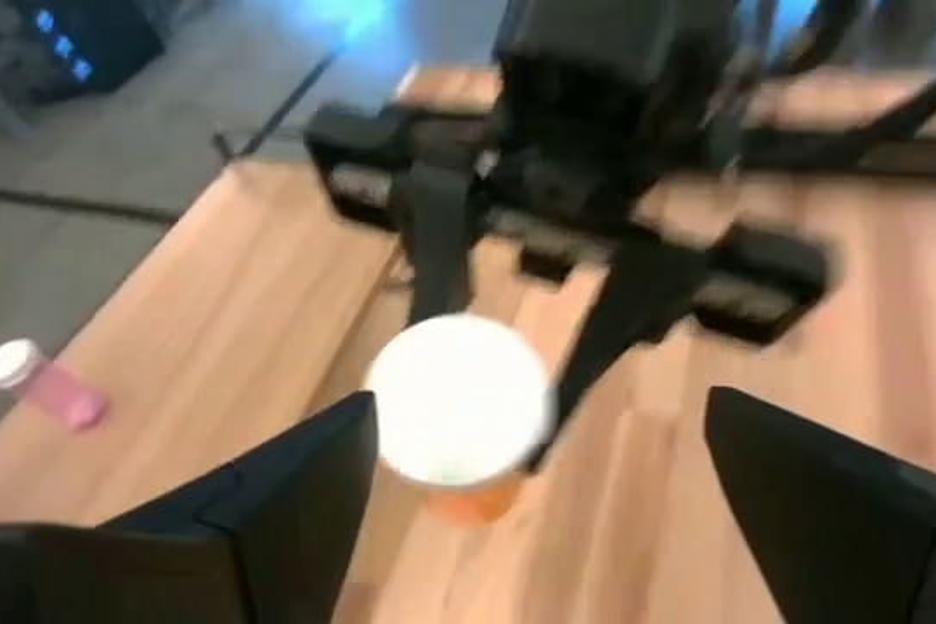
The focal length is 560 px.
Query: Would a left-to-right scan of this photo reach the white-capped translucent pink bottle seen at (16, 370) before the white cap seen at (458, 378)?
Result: Yes
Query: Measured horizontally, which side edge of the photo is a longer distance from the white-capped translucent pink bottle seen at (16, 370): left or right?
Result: Right
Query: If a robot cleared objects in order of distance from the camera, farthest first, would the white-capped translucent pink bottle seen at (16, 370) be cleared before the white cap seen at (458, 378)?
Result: Yes
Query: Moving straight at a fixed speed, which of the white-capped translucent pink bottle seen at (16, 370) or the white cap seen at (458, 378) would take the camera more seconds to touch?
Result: The white-capped translucent pink bottle
